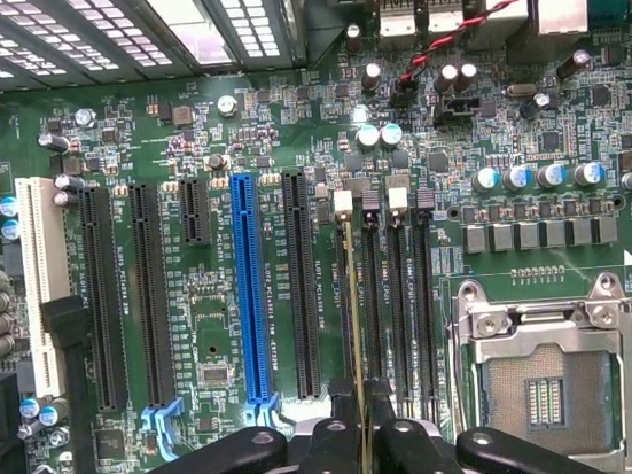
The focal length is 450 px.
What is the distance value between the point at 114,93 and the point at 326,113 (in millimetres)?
88

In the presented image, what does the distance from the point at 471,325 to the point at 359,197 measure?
68 millimetres

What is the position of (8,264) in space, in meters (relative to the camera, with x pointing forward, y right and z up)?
(0.188, -0.126, -0.011)

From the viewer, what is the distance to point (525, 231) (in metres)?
0.17

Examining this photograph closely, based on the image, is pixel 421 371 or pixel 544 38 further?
pixel 421 371

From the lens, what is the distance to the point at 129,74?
0.18 metres

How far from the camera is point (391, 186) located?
0.590 feet

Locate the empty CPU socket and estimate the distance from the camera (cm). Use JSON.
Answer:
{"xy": [546, 385], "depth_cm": 17.9}

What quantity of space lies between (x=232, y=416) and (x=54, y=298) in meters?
0.09

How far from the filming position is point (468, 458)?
0.10m

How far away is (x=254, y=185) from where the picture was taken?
181 millimetres

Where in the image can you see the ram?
[357, 310]

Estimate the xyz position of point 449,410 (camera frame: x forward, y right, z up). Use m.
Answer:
(0.182, 0.055, -0.071)

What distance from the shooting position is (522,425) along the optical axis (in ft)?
0.59

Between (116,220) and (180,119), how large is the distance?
50 mm

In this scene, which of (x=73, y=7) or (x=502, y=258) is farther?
(x=502, y=258)

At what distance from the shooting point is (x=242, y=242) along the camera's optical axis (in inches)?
7.01

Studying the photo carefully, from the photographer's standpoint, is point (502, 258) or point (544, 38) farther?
point (502, 258)

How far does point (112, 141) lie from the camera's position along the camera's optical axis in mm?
189
